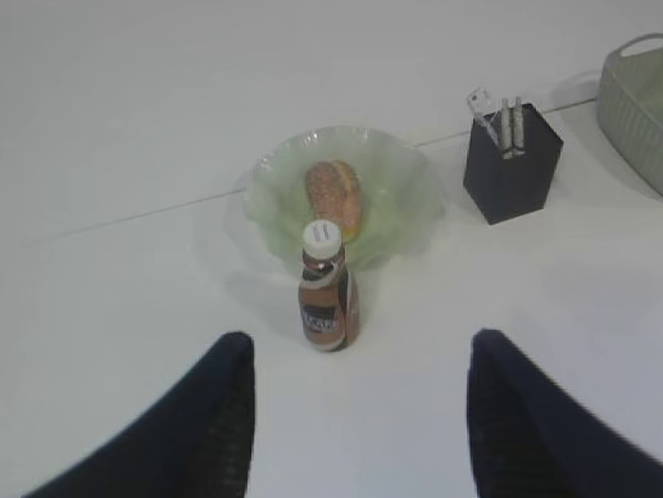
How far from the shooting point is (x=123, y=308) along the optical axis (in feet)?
2.247

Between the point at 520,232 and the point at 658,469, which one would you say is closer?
the point at 658,469

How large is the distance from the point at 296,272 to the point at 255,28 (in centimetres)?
47.7

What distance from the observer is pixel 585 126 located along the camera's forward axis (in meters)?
0.815

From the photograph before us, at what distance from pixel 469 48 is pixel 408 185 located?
32.1 centimetres

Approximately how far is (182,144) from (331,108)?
8.12 inches

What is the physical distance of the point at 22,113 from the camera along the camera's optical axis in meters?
0.889

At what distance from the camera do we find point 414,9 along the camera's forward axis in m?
0.995

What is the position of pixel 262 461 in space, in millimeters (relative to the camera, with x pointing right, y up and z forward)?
(-61, -188, 578)

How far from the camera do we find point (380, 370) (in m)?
0.623

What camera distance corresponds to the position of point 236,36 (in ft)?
3.194

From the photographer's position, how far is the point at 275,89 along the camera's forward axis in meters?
0.893

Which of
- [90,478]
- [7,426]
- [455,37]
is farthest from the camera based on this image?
[455,37]

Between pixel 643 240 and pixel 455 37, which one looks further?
pixel 455 37

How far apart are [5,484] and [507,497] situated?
1.967 feet

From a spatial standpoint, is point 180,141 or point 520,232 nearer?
point 520,232

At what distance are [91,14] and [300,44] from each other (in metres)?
0.358

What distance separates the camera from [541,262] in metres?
0.690

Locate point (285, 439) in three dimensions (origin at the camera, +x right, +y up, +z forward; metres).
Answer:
(-0.042, -0.172, 0.589)

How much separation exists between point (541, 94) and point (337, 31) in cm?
32.8

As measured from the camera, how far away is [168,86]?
90.9cm

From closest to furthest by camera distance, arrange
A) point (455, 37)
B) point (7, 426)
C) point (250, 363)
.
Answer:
point (250, 363), point (7, 426), point (455, 37)

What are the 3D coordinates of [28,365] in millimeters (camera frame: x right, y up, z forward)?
(-301, -115, 652)
